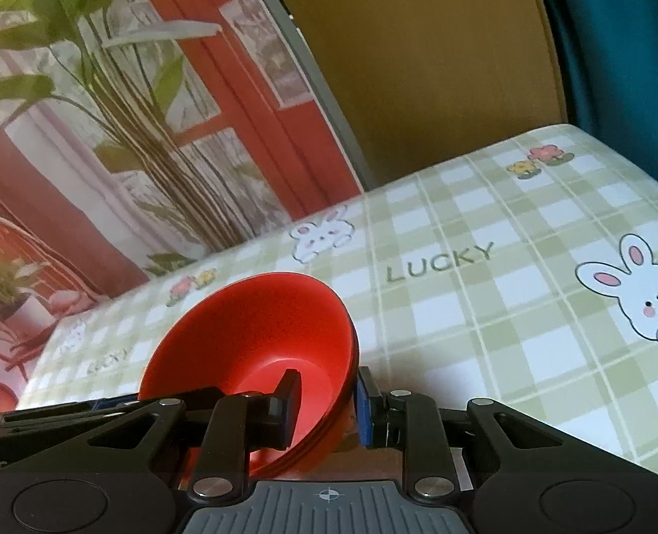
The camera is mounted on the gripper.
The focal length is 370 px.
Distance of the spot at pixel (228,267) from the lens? 46.5cm.
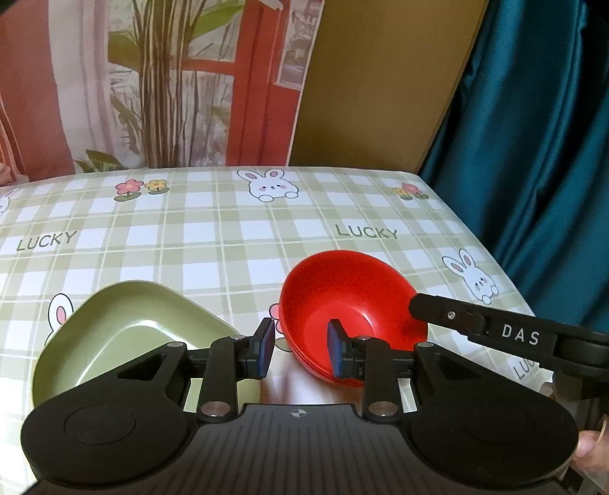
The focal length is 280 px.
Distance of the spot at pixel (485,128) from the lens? 41.6cm.
